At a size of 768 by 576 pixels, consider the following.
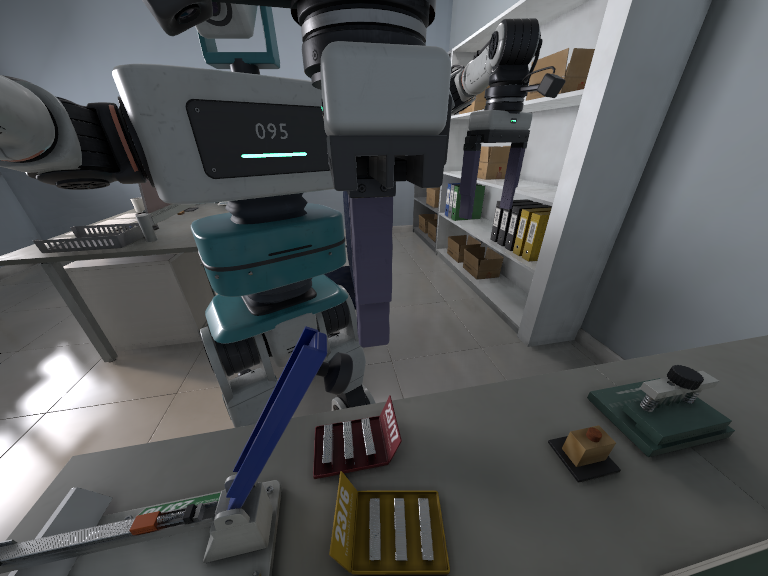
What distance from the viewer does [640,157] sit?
1.321m

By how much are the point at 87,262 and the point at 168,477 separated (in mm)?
1909

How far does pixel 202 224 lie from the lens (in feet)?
1.644

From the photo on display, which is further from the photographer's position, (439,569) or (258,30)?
(258,30)

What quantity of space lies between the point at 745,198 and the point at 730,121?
0.305 meters

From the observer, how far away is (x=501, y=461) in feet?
1.340

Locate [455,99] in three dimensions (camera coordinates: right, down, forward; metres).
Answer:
(0.181, -0.478, 0.695)

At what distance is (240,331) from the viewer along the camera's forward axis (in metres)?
0.589

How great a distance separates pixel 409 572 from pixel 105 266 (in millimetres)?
2093

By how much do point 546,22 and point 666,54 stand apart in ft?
3.426

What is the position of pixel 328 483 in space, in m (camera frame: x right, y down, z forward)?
(-0.078, 0.275, 0.385)

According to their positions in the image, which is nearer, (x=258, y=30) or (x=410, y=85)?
(x=410, y=85)

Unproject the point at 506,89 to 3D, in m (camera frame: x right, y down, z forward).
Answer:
(0.200, -0.324, 0.447)

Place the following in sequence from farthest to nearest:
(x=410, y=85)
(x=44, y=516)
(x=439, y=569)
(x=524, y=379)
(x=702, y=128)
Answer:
(x=702, y=128)
(x=524, y=379)
(x=44, y=516)
(x=439, y=569)
(x=410, y=85)

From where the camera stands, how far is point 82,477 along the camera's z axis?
39.6 cm

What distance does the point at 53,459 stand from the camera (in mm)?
1192

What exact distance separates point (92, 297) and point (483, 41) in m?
3.234

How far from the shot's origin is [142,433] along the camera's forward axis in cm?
129.4

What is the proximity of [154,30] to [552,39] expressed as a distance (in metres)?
3.549

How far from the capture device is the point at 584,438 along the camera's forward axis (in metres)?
0.389

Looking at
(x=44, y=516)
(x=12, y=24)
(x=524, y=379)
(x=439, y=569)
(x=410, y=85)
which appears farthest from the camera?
(x=12, y=24)

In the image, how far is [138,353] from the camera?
5.871 ft
